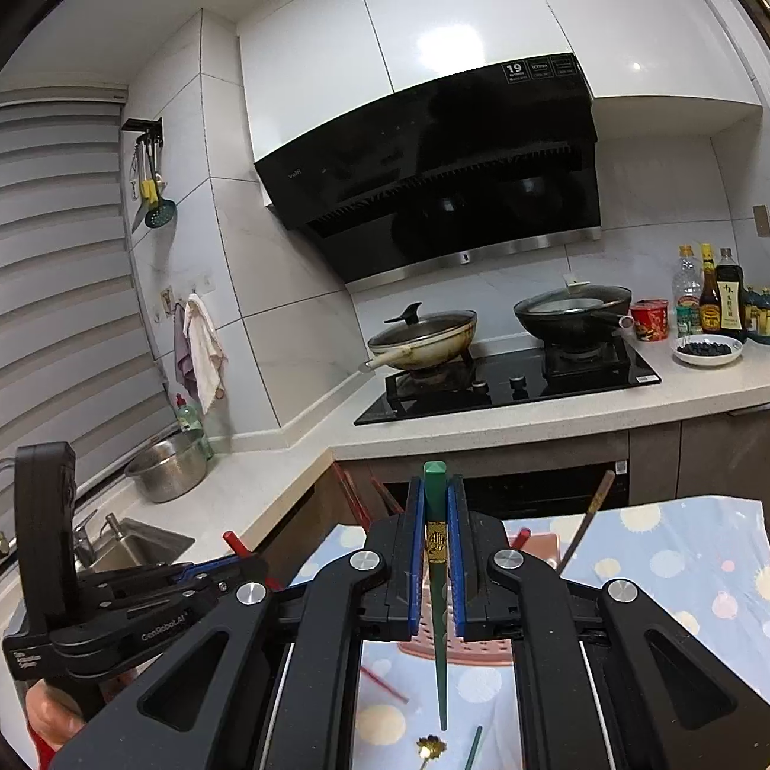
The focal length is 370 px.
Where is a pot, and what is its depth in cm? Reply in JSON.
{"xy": [423, 340], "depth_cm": 91.4}
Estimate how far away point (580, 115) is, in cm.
61.8
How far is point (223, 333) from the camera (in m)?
0.83
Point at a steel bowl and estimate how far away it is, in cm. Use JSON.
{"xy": [163, 471], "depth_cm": 70.9}
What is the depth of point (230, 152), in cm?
72.6
